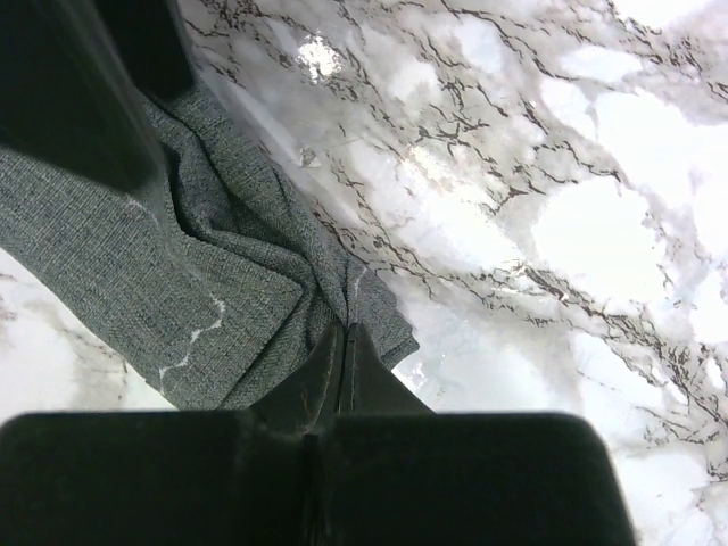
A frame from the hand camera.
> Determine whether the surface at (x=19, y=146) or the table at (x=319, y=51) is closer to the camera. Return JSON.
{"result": "surface at (x=19, y=146)"}
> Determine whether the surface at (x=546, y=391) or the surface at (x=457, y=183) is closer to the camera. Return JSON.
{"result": "surface at (x=457, y=183)"}
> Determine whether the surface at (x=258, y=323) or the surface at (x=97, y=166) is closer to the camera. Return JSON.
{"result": "surface at (x=97, y=166)"}
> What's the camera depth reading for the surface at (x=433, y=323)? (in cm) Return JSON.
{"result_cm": 18.6}
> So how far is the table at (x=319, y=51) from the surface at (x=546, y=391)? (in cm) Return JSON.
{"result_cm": 16.7}
